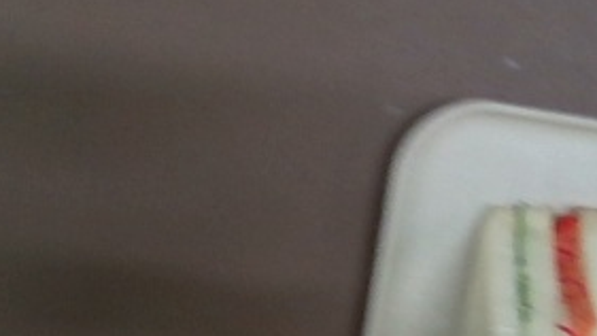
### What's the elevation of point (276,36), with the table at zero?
0.0 centimetres

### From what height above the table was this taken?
33.1 centimetres

